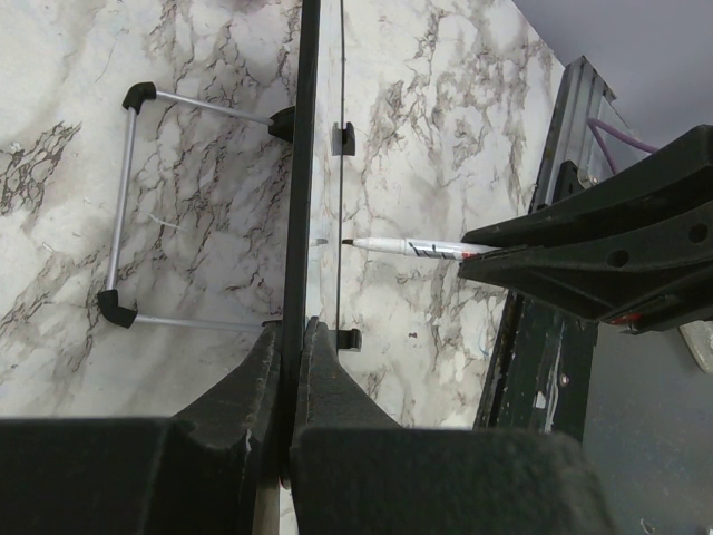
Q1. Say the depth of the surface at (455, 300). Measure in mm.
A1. 446

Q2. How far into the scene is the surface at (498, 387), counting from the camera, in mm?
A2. 454

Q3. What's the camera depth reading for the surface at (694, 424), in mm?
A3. 681

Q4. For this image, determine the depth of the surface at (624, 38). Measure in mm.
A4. 700

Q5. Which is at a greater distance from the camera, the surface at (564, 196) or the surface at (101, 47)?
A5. surface at (564, 196)

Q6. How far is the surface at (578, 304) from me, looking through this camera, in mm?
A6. 273

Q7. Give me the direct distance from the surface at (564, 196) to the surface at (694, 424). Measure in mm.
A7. 372

